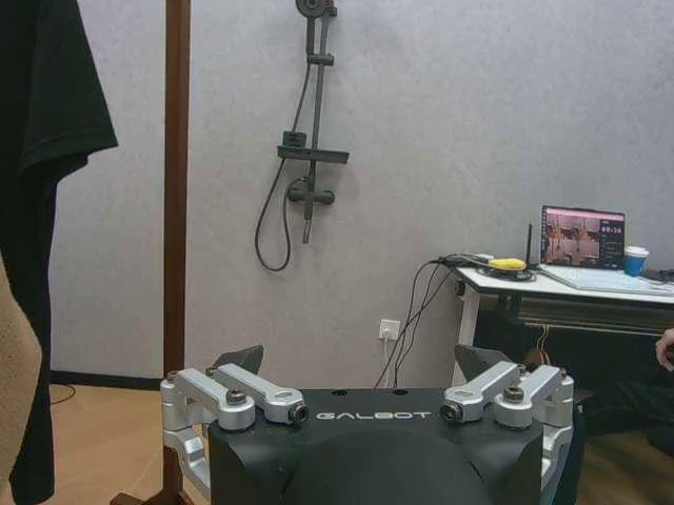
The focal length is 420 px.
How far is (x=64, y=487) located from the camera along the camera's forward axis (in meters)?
1.289

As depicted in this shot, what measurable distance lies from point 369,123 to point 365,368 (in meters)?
1.071

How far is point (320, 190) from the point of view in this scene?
1.746 metres

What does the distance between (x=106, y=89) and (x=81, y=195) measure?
0.448 metres

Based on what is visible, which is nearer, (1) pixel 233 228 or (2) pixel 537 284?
(2) pixel 537 284

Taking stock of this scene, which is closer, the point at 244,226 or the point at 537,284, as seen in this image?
the point at 537,284

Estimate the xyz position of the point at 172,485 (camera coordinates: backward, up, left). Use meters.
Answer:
(-1.105, -0.611, 0.449)

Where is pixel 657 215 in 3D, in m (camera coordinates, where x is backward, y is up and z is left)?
(-1.771, 0.186, -1.367)

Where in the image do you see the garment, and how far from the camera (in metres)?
(42, 158), 0.414 metres

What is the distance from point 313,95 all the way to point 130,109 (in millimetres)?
752

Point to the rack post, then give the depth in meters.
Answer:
[176, 210], 0.956 meters

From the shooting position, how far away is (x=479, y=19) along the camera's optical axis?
5.352 ft

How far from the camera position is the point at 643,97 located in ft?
5.524

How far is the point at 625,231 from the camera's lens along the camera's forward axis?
161.8 cm

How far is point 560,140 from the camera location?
5.624ft

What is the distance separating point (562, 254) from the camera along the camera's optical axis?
1.582 meters

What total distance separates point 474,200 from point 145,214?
1.395 m

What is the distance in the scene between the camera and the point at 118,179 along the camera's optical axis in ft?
5.687
